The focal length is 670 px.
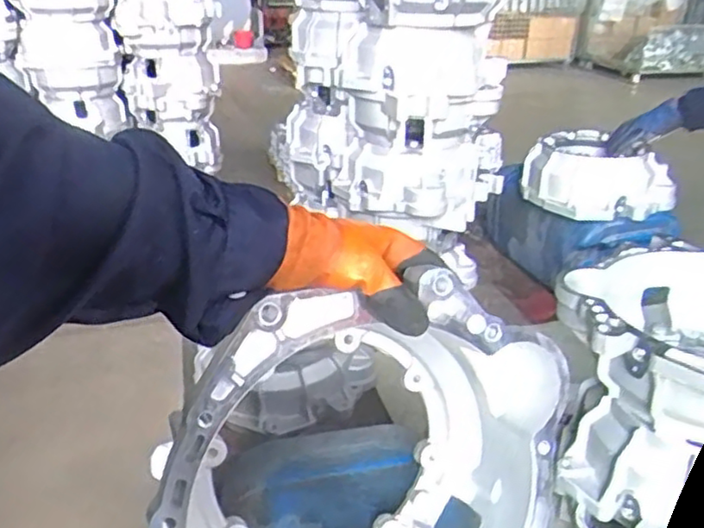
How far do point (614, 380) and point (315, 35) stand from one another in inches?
47.92

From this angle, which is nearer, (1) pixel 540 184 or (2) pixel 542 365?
(2) pixel 542 365

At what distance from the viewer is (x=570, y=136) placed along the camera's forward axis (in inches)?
64.34

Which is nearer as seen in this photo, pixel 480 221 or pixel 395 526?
pixel 395 526

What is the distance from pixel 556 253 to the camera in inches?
61.82

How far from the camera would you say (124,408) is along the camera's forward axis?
1986 millimetres

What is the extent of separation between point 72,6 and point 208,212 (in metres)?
2.155

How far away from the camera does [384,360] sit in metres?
1.301

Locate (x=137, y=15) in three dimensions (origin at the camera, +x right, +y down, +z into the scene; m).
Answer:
(-0.727, -0.841, 2.258)

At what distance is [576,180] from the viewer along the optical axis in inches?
57.53

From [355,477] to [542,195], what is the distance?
3.101 ft

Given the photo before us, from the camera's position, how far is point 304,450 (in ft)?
2.646

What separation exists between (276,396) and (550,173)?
0.797 m

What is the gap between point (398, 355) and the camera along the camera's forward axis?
62.9 centimetres

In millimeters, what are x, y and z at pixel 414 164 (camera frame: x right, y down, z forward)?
(133, -212, 1419)

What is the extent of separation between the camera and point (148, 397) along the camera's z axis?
6.593ft

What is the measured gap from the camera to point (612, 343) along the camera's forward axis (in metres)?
0.753

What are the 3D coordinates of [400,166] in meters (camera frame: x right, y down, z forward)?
(0.105, -0.210, 1.438)

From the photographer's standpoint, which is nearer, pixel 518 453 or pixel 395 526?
pixel 518 453

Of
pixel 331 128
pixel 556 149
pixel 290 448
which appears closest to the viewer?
pixel 290 448

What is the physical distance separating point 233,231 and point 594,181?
119.0cm

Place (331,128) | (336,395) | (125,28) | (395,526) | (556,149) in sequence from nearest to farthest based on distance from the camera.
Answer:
1. (395,526)
2. (336,395)
3. (556,149)
4. (331,128)
5. (125,28)

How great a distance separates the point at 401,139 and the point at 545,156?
342 mm
